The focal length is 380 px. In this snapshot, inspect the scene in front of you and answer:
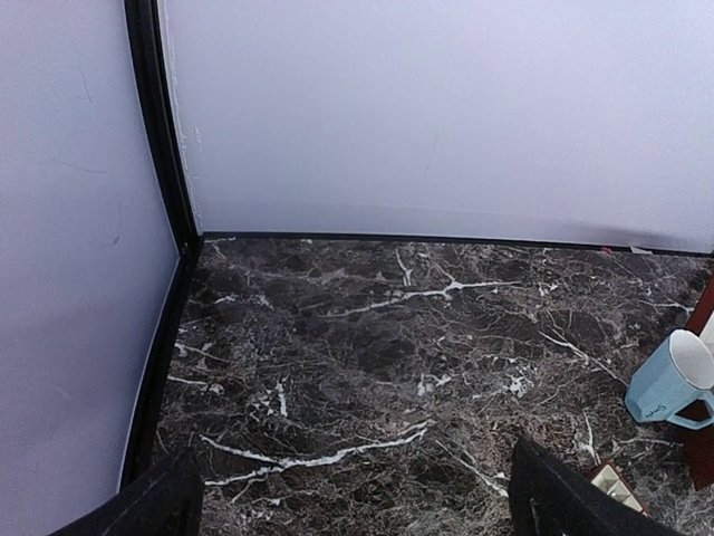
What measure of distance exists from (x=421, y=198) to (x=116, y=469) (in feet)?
1.734

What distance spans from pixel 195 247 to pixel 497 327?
44.0cm

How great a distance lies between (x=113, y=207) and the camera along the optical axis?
1.163ft

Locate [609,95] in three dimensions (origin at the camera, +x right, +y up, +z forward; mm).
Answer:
(375, 249, 420)

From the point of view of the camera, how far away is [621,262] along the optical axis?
1.871 ft

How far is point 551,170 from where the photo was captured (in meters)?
0.512

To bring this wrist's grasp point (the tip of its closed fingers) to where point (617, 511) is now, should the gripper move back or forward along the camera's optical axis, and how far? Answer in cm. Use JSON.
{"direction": "back", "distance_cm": 4.1}

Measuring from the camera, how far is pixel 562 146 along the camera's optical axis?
48.4 cm

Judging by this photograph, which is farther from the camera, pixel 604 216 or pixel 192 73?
pixel 604 216

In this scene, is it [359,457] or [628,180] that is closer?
[359,457]

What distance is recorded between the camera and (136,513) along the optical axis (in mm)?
63

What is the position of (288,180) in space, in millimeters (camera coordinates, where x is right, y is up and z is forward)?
(-82, 123, 515)

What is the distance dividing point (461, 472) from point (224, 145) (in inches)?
18.82

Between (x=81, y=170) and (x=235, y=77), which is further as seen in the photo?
(x=235, y=77)

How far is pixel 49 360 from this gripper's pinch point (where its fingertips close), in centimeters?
28.9

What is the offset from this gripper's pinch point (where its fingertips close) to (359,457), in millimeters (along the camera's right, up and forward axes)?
(9, -126, 247)

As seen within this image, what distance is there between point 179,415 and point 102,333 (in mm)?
116

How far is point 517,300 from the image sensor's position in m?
0.493

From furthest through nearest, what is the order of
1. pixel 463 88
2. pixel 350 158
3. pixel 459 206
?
1. pixel 459 206
2. pixel 350 158
3. pixel 463 88

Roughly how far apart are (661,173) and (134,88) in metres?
0.822

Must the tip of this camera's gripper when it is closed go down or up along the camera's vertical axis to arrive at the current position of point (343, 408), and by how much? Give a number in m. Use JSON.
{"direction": "down", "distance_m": 0.087}

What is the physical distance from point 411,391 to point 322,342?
4.48 inches

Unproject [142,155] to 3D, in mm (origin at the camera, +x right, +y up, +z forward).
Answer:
(-253, 140, 411)

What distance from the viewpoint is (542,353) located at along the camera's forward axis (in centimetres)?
43.3

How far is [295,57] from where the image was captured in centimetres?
39.8

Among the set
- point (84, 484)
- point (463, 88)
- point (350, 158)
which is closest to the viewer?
point (84, 484)

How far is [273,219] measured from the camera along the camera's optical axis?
560 millimetres
